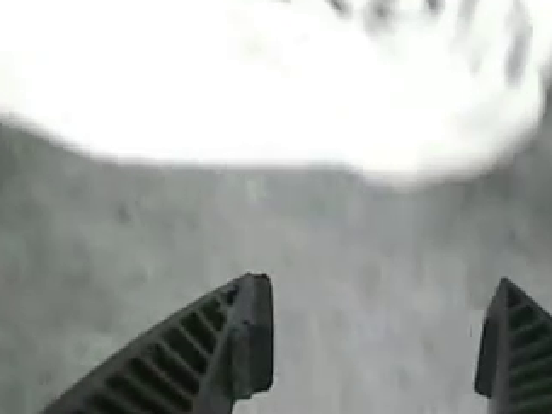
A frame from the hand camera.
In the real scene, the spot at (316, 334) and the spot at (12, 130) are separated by three inches, point to point.
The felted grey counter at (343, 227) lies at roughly seven inches from the camera.
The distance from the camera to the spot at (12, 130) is seven inches.
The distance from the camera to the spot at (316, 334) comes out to eight inches.
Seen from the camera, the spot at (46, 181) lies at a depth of seven inches.
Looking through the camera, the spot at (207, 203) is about seven inches away.
